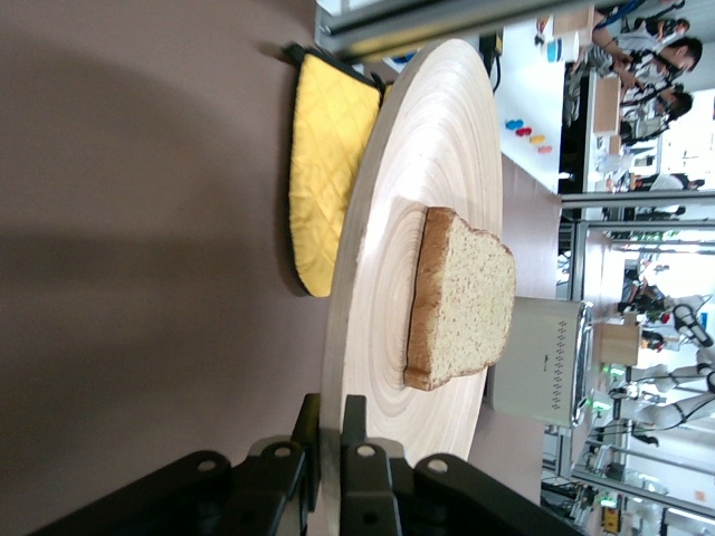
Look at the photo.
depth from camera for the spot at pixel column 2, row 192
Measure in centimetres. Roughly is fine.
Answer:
About 23 centimetres from the camera.
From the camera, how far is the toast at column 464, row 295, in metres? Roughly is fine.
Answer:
It's 0.27 metres away.
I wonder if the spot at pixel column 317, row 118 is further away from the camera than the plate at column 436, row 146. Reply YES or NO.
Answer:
YES
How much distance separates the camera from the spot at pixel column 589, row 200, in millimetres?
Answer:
Depth: 1415 millimetres.
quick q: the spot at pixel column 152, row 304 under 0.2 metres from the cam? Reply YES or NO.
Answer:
NO
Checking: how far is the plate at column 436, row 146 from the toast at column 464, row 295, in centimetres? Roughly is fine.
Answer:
That's roughly 9 centimetres.
